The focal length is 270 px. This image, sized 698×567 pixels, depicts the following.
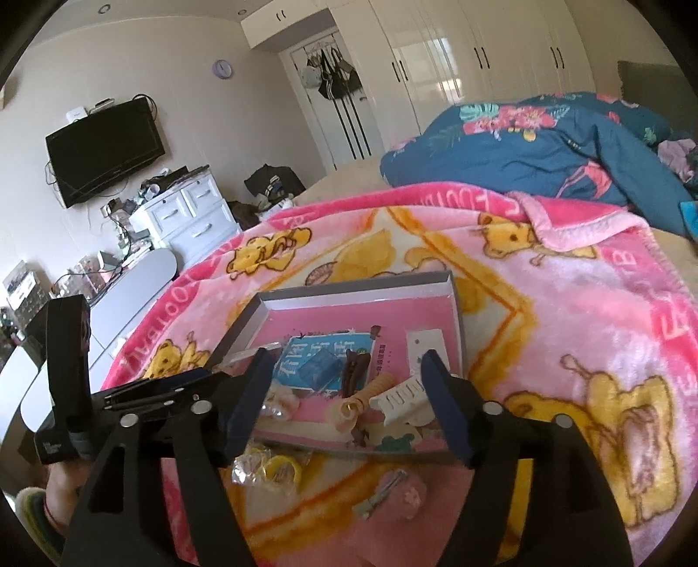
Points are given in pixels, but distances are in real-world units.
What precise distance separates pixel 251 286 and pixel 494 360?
469 mm

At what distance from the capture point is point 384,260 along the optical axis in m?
0.462

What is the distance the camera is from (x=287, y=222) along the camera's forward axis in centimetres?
74.2

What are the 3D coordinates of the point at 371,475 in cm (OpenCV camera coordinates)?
(2.1, 15.9, 18.5)

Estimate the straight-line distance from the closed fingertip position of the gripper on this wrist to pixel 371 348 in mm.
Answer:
180

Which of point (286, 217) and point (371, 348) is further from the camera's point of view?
point (286, 217)

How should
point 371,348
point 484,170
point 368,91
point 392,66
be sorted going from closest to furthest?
1. point 371,348
2. point 484,170
3. point 392,66
4. point 368,91

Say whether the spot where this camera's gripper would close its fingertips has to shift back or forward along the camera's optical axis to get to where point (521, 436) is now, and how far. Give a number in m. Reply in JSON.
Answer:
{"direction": "back", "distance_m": 0.067}

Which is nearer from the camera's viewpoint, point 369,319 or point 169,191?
point 369,319

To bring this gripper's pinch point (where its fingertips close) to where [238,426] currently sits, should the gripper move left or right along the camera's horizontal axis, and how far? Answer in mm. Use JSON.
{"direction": "left", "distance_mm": 37}

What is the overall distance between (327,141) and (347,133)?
290 mm

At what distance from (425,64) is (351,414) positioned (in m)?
2.715

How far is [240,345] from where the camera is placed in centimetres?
37.0

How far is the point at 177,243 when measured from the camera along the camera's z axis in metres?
1.257

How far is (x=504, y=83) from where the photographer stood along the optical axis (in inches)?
61.37

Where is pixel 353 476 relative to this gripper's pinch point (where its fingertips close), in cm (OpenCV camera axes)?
(0.4, 12.6, 5.9)

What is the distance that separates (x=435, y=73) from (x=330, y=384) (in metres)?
2.663

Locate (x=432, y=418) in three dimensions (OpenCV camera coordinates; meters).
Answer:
(0.077, 0.119, 0.211)

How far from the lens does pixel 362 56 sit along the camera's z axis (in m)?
1.844

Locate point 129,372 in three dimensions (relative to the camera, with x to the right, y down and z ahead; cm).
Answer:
(-45.2, 17.8, 39.8)

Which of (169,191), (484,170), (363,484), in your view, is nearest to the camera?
(363,484)

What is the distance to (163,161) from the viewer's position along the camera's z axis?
54.21 inches

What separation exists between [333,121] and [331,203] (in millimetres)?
2863

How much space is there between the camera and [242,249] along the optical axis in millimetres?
659

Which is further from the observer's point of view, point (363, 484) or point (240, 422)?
point (363, 484)

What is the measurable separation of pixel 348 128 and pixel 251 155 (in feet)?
4.561

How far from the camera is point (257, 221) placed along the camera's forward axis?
165.8 cm
